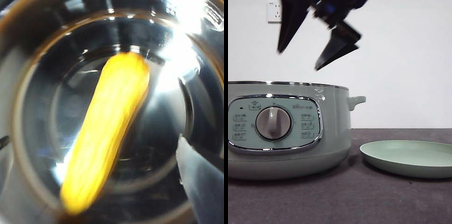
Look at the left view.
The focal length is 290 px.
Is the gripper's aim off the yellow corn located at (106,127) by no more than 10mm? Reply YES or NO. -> NO
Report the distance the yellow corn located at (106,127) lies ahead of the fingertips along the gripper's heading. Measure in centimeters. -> 8
